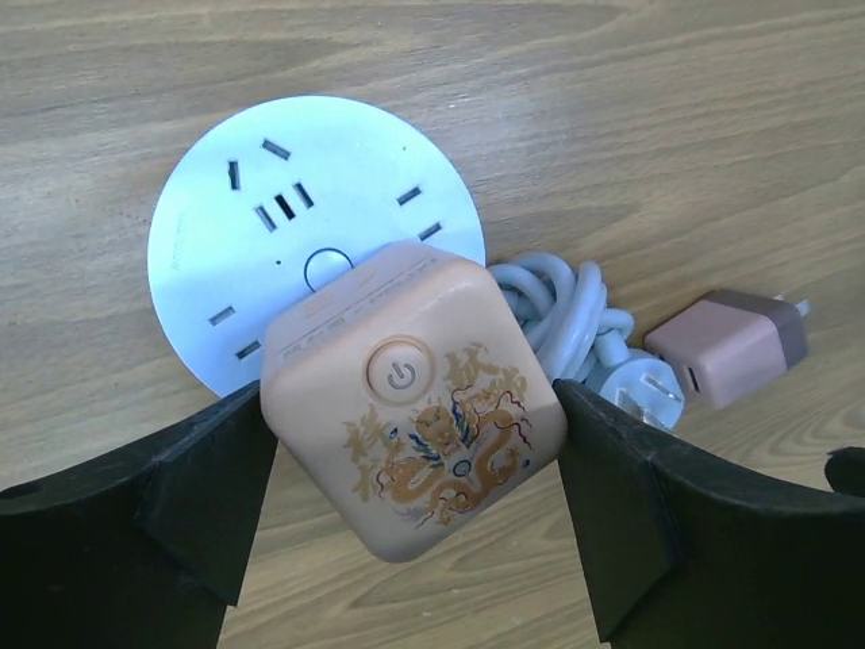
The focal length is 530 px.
[request] Which side of the photo, top or bottom, should a crop start from so that the power button at (400, 364) disappears before the round white plastic socket disc?
[reply] bottom
[request] In OpenGL-style texture coordinates with v = 0 at the bottom of the image, which has the smaller v, the round white plastic socket disc or the power button at (400, 364)?
[reply] the power button
